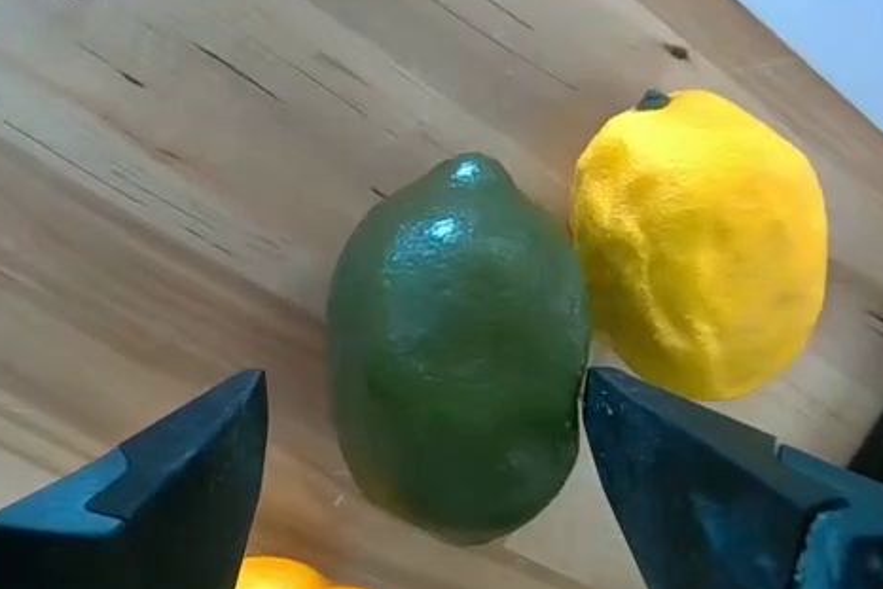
Q: Under 30 mm from my fingertips to the lemon near (700, 245)? Write 1 for yes and 0 for no.
A: 0
Q: Under 30 mm from my fingertips to the lime near (461, 349)? Write 1 for yes and 0 for no.
A: 1
